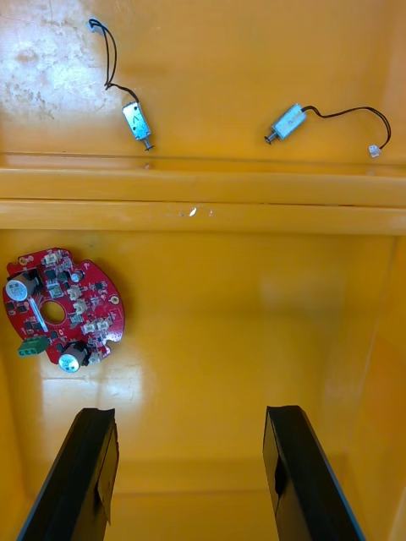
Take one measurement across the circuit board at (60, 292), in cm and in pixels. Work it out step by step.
Physical span ≈ 7.3 cm
Edge pixels: (49, 248), (73, 342)
Span in the image = √((73 - 49)² + (342 - 248)²) = 97 px
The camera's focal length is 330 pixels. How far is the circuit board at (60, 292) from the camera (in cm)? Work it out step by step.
Distance = focal length · physical span / span in the image = 330 · 7.3 / 97 = 24.8 cm
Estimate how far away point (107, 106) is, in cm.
20.9
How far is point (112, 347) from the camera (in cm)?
26.2
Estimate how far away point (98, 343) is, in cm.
24.6
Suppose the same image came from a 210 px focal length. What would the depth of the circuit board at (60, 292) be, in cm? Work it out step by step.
Distance = focal length · physical span / span in the image = 210 · 7.3 / 97 = 15.8 cm
